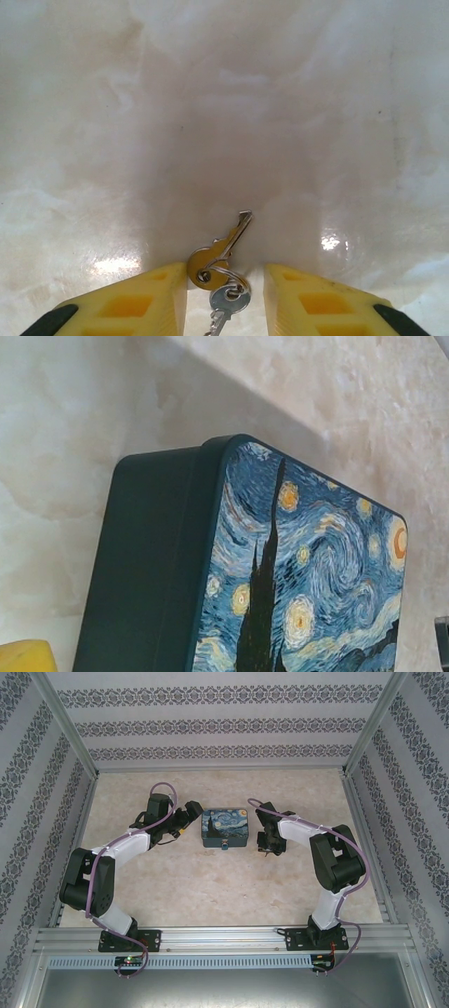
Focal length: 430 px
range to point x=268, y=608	6.6 in
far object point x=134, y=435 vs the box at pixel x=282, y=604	Point x=134, y=435
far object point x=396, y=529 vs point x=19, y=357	Point x=396, y=529
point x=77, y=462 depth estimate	7.6 in
